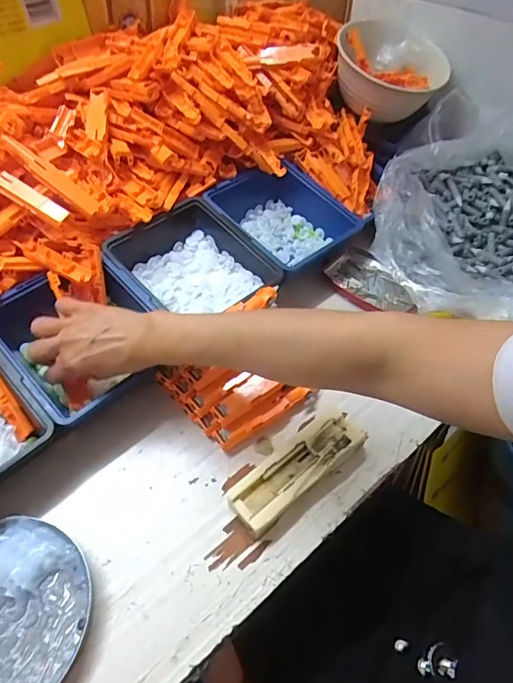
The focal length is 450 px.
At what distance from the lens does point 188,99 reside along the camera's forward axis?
0.55 metres

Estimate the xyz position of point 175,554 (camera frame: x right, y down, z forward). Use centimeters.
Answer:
(-7.0, 18.4, 39.0)

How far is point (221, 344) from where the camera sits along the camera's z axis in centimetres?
37.2

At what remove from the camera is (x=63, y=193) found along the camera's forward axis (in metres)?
0.50

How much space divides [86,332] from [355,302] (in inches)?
12.77

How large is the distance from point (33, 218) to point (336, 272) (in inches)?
14.35

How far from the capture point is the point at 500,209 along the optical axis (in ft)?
2.04

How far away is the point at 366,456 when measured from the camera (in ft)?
1.47

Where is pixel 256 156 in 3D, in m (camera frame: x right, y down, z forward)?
(0.000, -0.243, 0.595)

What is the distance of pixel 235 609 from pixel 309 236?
0.46 metres

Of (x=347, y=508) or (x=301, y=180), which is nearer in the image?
(x=347, y=508)

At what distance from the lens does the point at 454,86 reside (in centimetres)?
63.7

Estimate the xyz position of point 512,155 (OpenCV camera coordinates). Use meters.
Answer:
(0.348, -0.254, 0.615)

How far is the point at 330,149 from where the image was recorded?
627 mm

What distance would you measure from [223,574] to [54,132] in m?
0.52

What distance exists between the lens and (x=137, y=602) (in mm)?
365

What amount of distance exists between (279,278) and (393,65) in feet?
1.40

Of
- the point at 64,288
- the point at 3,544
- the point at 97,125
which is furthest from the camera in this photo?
the point at 97,125

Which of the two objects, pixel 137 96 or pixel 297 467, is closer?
pixel 297 467

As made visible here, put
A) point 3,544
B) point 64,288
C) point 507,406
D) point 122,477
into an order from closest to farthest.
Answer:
point 507,406 → point 3,544 → point 122,477 → point 64,288

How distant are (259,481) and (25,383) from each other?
0.770ft

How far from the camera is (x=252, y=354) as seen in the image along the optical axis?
14.39 inches

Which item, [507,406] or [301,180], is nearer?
[507,406]
